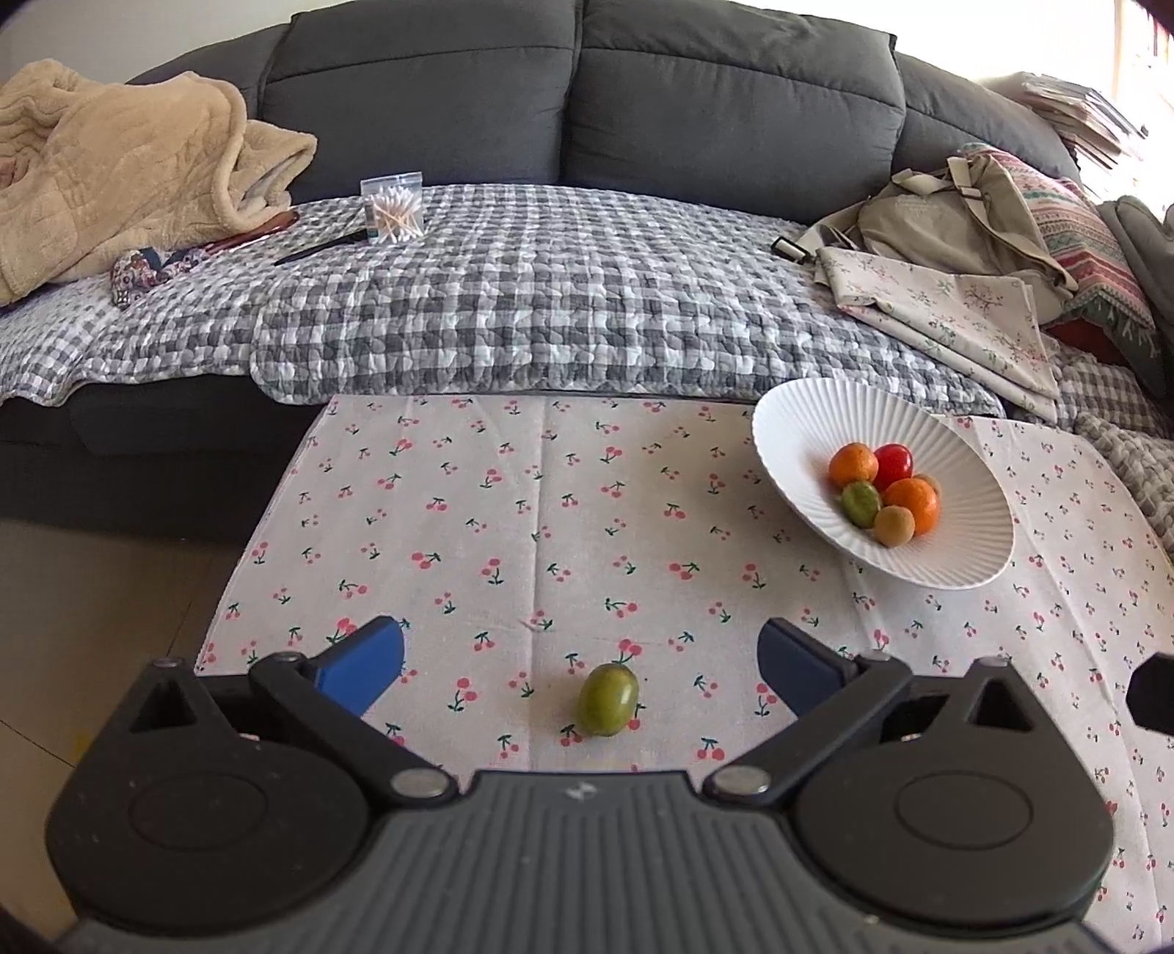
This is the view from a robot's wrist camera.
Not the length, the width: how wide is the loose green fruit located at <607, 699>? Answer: 0.027m
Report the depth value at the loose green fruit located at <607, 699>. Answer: 0.237m
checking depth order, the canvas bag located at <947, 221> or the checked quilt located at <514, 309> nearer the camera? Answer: the checked quilt
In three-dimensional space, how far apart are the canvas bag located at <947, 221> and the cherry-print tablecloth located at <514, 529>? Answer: 0.784m
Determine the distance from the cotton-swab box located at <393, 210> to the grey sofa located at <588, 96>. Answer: 0.464m
